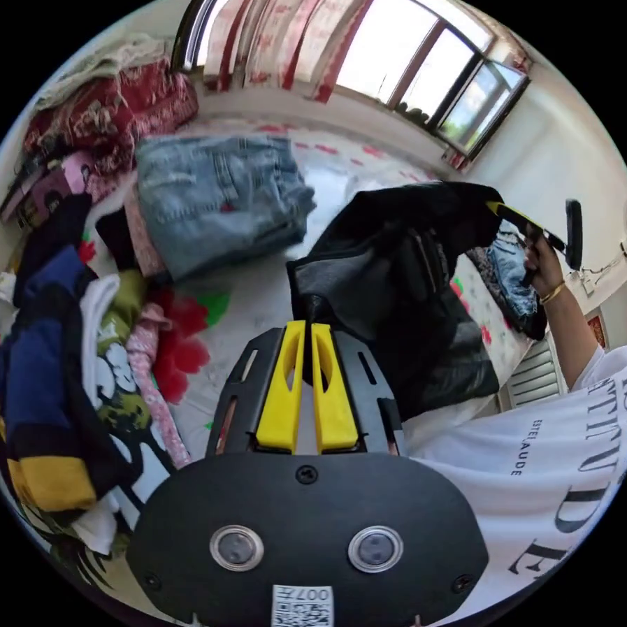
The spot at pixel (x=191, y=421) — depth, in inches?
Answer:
Its depth is about 9.6 in.
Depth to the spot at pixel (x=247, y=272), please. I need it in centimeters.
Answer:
It's about 39.4 cm away.
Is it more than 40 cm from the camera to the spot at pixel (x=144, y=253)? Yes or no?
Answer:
No.
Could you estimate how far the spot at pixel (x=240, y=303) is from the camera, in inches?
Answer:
Around 14.1 in.
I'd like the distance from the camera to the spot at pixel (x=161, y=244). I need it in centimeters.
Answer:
Estimated at 24.0 cm.
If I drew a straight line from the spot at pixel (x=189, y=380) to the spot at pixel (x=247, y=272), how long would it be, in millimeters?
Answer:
Close to 239 mm.
